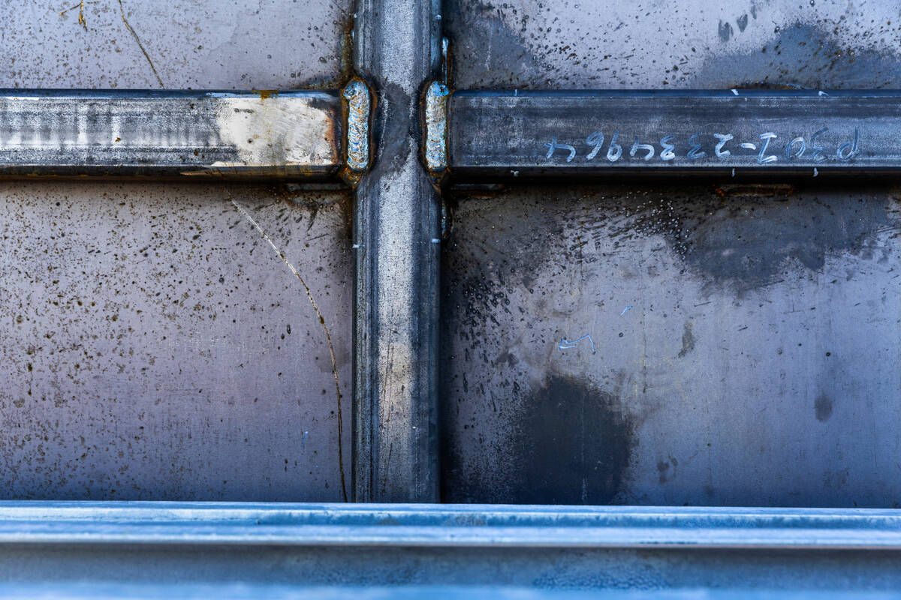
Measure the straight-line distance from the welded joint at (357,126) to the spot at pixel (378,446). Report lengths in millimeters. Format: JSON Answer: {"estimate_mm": 197}
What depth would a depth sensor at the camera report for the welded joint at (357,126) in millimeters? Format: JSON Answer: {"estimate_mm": 359}
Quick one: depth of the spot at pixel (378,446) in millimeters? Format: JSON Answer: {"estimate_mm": 354}
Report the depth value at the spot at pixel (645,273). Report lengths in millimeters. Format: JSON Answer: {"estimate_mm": 385}
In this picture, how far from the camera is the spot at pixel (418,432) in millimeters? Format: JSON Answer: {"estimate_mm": 353}
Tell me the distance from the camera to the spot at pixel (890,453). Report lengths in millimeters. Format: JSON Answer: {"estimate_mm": 381}
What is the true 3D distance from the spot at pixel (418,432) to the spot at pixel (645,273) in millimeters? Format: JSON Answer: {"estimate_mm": 181}
